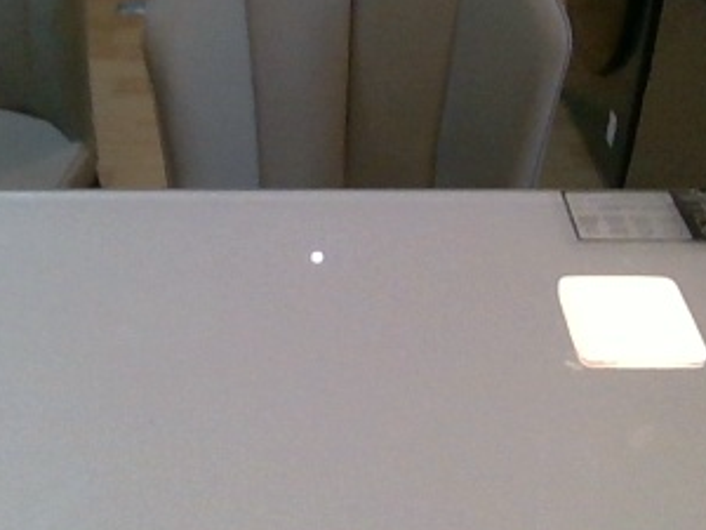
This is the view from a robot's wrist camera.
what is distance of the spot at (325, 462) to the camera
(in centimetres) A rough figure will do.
57 cm
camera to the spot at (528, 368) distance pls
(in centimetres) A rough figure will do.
65 cm
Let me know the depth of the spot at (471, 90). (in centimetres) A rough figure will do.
108 cm
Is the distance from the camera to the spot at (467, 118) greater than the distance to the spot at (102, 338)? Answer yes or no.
yes
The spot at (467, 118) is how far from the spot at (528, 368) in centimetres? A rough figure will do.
52 cm
